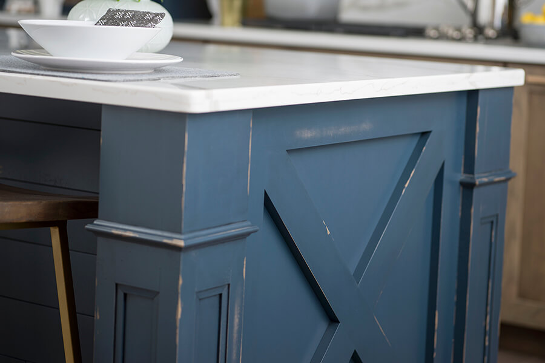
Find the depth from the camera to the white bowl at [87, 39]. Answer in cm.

About 177.7 cm

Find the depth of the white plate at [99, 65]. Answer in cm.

About 177.2 cm

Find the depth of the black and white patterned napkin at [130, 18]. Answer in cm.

About 189.2 cm

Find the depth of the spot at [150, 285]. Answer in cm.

About 167.6 cm

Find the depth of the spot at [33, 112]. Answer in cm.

About 215.6 cm

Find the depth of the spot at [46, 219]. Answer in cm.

About 180.9 cm

